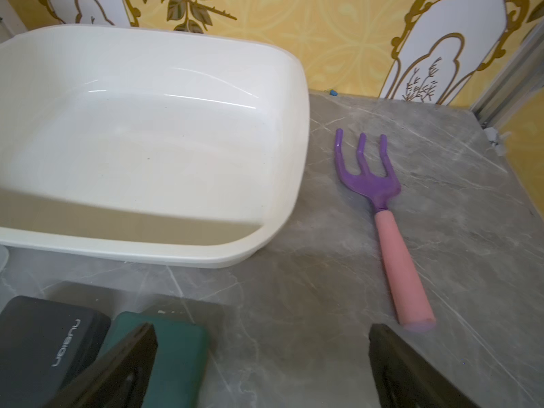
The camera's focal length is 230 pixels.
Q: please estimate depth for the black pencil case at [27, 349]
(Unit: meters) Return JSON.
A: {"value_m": 0.161}
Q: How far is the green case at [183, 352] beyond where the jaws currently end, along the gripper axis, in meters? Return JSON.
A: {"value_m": 0.039}
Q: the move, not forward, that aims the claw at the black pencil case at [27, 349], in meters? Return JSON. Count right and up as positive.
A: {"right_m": -0.161, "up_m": -0.069}
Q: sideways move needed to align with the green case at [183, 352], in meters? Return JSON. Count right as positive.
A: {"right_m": -0.052}
